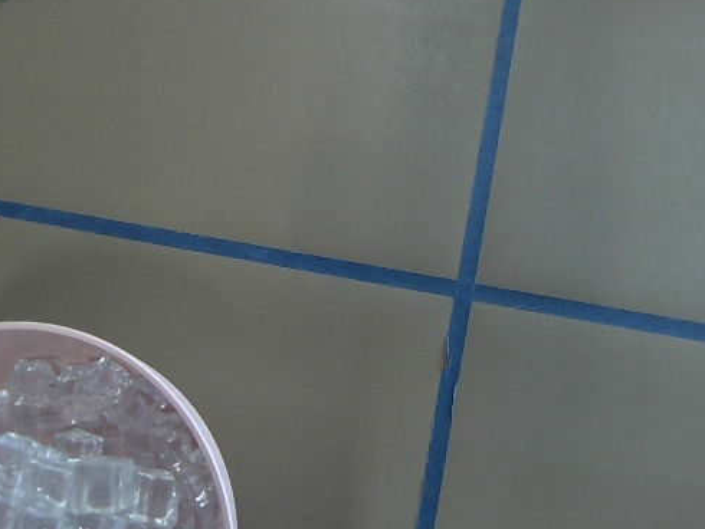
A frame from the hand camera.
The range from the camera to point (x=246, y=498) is 14.7 in.
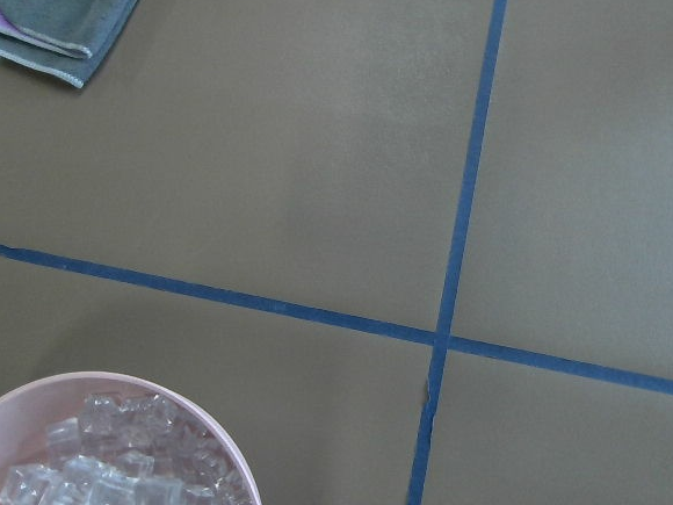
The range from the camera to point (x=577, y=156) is 16.2 in.
